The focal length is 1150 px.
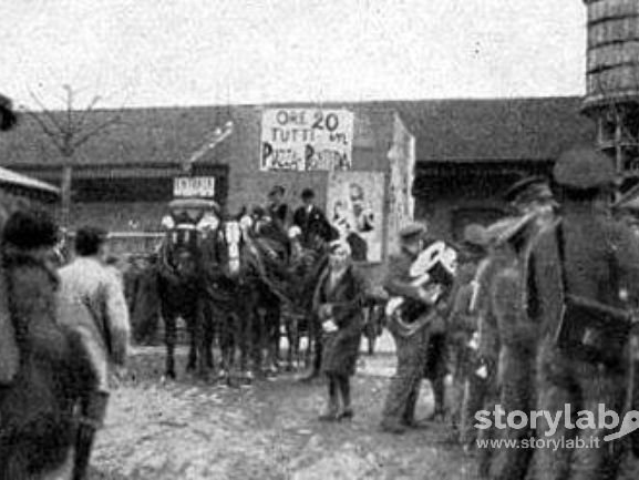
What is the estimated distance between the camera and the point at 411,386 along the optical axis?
11.4 metres

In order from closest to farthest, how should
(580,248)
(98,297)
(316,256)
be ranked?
(580,248) → (98,297) → (316,256)

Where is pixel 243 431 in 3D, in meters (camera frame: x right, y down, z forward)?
(-0.78, 1.96, 11.80)

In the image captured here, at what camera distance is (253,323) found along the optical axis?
16.2m

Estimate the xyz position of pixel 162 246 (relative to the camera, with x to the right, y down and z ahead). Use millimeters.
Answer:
(-2135, 90, 15679)

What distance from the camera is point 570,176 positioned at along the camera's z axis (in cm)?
632

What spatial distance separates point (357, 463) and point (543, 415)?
4232 millimetres

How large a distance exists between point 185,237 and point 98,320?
23.7 feet

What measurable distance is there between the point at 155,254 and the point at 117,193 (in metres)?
21.9

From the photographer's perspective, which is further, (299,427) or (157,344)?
(157,344)

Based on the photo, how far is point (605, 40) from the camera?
97.4ft

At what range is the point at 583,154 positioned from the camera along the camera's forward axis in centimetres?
640

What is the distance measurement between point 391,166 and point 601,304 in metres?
21.7

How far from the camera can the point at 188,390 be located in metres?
14.5

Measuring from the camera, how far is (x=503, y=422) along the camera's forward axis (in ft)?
24.1

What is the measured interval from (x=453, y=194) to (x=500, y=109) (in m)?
3.68

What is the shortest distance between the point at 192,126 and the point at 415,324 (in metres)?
28.2

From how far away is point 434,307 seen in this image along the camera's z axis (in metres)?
11.2

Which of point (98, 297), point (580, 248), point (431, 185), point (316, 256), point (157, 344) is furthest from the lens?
point (431, 185)

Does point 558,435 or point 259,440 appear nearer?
point 558,435

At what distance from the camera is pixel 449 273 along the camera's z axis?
11.4 m

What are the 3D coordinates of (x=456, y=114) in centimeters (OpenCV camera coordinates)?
(435, -397, 3657)

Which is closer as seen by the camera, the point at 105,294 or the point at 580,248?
the point at 580,248
